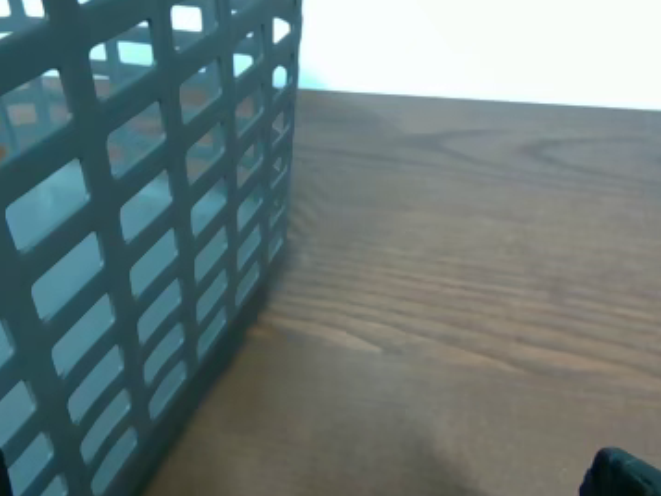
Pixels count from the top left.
For my depth test, please say which of pixel (69, 67) and pixel (282, 45) is the farther object. Reply in plain English. Pixel (282, 45) is the farther one.
Which of pixel (280, 211) and pixel (623, 235) is at the front, depth-wise? Reply in plain English. The nearer one is pixel (280, 211).
What distance is pixel (415, 406) from the camera at in millimeters? Reply in plain English. Somewhere near 297 millimeters.
I'd like the distance from the camera to pixel (263, 452). I need it in millimeters. Reply in plain English. It's 274 millimeters away.
